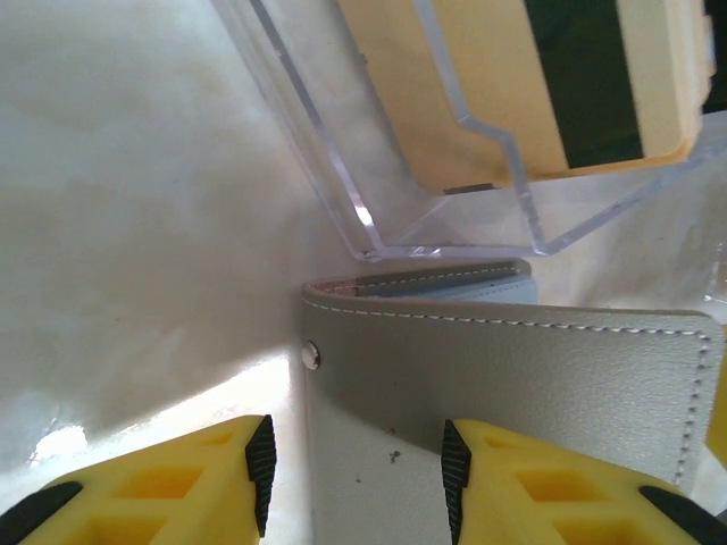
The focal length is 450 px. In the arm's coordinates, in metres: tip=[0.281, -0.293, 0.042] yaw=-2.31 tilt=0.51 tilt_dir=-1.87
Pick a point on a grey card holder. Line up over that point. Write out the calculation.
Grey card holder: at (615, 386)
Spot straight below the gripper: (343, 420)
Offset right in the image ≈ 0.035 m
Offset up in the image ≈ 0.017 m
Image right, in the arm's axes = (cos(yaw), sin(yaw)) = (cos(-2.31), sin(-2.31)) = (-0.674, -0.739)
Image up, in the arm's axes = (-sin(yaw), cos(yaw)) = (0.739, -0.674)
Move = offset right × image right + offset up × image up = 0.035 × (-0.674, -0.739) + 0.017 × (0.739, -0.674) = (-0.011, -0.037) m
Target = tip + move = (0.281, -0.293) + (-0.011, -0.037) = (0.270, -0.330) m
Distance to move = √((-0.011)² + (-0.037)²) = 0.039 m
Already lined up (within 0.02 m)? 0.039 ≥ 0.02, so no
